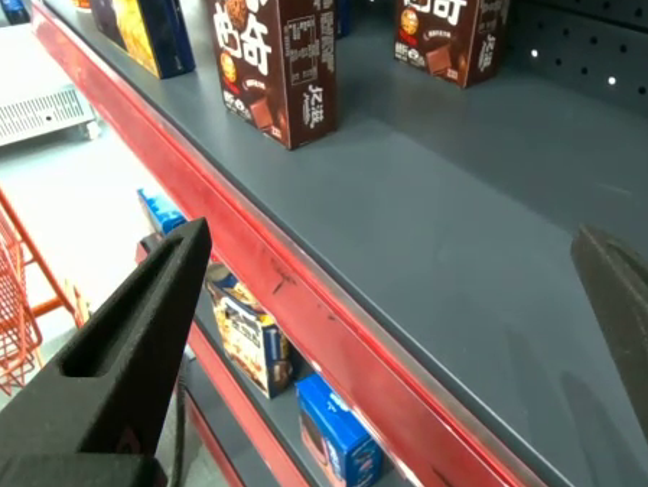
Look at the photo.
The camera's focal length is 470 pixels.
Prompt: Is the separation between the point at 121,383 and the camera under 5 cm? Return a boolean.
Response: False

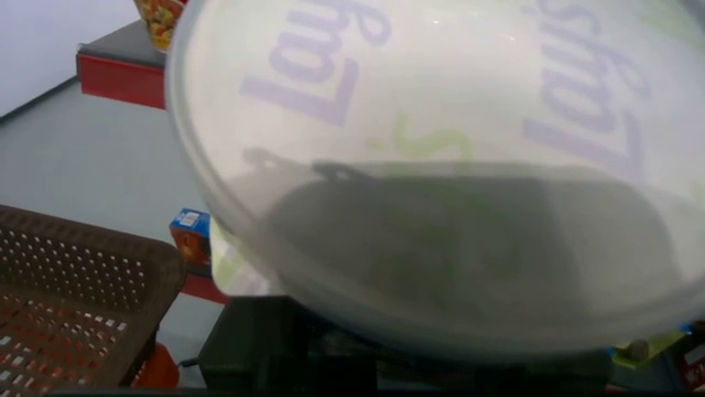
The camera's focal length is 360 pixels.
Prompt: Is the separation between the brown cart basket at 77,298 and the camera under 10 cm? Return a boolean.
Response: False

